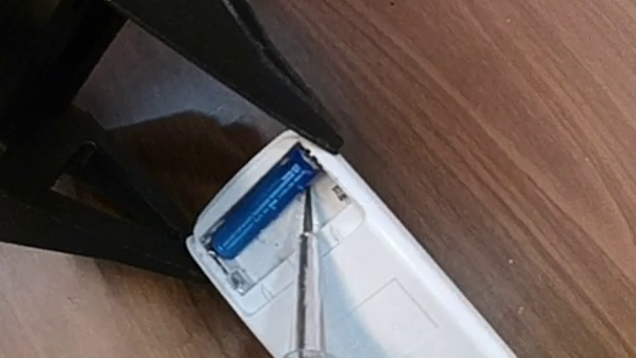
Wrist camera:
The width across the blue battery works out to 1 centimetre.
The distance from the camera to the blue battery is 13 centimetres.
